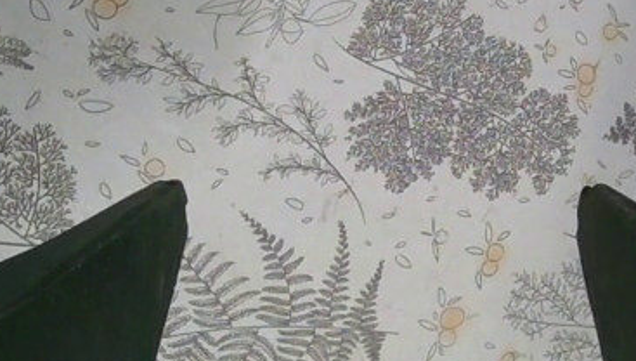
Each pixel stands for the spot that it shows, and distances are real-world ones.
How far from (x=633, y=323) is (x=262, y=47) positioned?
0.673ft

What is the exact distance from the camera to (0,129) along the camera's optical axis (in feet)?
0.890

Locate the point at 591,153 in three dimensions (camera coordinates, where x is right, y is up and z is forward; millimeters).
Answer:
(136, 13, 358)

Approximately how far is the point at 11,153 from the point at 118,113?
0.039m

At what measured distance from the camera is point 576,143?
13.91 inches

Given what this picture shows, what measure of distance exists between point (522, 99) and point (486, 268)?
82mm

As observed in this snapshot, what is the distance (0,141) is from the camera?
0.272 meters

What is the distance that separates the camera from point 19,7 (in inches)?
10.33

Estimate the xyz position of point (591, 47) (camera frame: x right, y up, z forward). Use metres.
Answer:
(0.132, 0.063, 0.343)

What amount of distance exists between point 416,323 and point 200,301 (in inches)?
3.99

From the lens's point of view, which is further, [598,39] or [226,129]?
[598,39]

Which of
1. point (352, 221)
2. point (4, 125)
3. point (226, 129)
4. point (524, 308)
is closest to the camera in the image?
point (4, 125)

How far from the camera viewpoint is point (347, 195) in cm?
32.1

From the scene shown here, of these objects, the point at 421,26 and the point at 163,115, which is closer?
the point at 163,115

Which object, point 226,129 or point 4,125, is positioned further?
point 226,129

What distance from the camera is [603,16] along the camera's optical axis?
0.340 m

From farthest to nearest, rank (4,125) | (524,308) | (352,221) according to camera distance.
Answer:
(524,308) > (352,221) > (4,125)

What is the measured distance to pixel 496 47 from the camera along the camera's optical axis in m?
0.326

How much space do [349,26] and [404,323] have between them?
0.138 metres

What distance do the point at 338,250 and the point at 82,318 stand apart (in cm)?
22.4

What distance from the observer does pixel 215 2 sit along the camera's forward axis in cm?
28.2

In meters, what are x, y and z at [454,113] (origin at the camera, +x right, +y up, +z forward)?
(0.062, 0.030, 0.327)

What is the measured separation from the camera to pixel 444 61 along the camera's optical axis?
31.9cm
